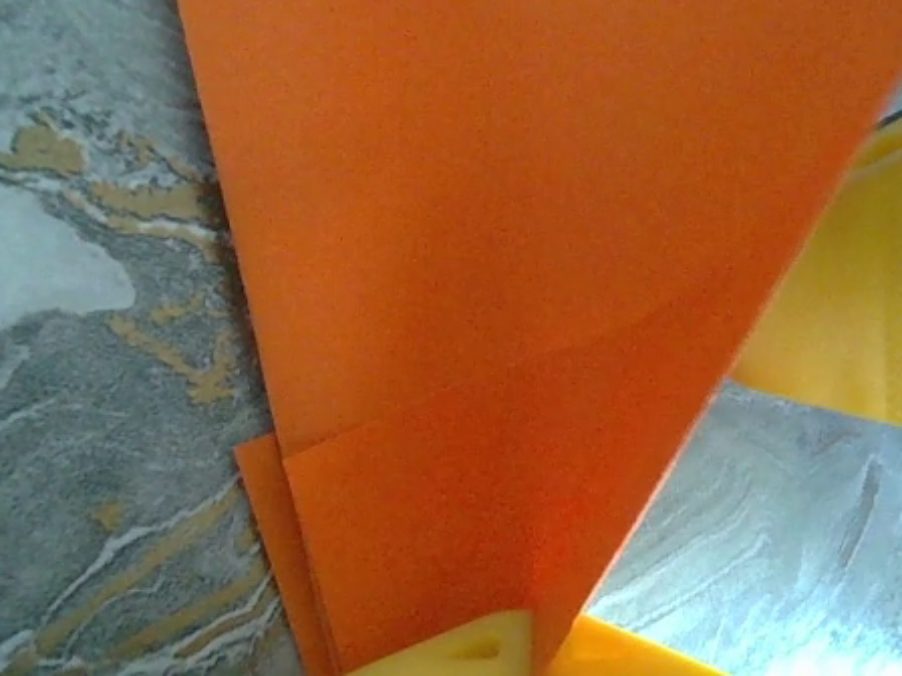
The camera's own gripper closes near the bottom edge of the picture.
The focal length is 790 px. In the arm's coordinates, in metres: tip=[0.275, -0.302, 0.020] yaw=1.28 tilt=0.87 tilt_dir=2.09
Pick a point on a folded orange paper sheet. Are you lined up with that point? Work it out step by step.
Folded orange paper sheet: pixel (528, 180)
Spot straight below the gripper: (499, 648)
Gap right in the image ≈ -0.010 m, ignoring height (the point only appears right of the landing spot because of the viewpoint)
Gap up in the image ≈ 0.053 m
Image right, in the arm's axes = (cos(yaw), sin(yaw)) = (cos(1.28), sin(1.28)) = (0.287, 0.958)
Image up, in the arm's axes = (-sin(yaw), cos(yaw)) = (-0.958, 0.287)
Move = gap right × image right + gap up × image up = -0.010 × (0.287, 0.958) + 0.053 × (-0.958, 0.287) = (-0.054, 0.006) m
Target = tip + move = (0.275, -0.302) + (-0.054, 0.006) = (0.221, -0.296) m
Distance to move = √((-0.054)² + 0.006²) = 0.054 m
Lined up (within 0.02 m)? 0.054 ≥ 0.02, so no
